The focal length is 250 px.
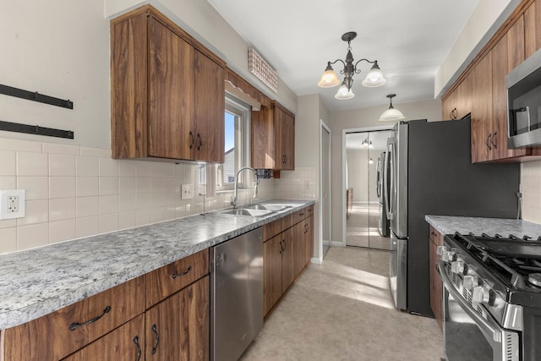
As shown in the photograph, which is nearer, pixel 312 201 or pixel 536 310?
pixel 536 310

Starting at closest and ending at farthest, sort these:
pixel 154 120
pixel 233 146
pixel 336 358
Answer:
pixel 154 120, pixel 336 358, pixel 233 146

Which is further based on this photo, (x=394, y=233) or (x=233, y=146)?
(x=233, y=146)

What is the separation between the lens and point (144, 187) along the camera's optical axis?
162cm

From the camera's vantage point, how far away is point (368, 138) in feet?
14.0

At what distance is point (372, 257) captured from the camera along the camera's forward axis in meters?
3.80

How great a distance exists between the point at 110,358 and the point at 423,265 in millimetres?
2334

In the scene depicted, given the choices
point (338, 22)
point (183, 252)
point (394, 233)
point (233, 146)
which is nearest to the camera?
point (183, 252)

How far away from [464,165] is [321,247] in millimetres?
2067

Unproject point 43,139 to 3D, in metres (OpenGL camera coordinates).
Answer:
(-1.07, 0.19, -1.16)

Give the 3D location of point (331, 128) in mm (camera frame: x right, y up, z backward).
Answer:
(1128, 965, -4516)

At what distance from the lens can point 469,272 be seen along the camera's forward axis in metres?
1.11

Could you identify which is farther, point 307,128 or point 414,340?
point 307,128

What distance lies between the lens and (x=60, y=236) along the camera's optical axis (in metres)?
1.21

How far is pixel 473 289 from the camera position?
0.98m

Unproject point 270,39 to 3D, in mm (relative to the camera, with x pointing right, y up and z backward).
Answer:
(-4, 1309, -2275)

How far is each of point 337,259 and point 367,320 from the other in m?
1.57

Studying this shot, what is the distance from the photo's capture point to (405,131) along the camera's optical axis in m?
2.27

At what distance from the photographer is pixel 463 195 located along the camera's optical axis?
6.86 feet

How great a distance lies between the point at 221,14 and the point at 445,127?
82.8 inches

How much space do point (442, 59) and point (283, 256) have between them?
2.67 meters

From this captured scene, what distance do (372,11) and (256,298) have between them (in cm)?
235

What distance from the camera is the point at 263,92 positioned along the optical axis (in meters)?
2.81
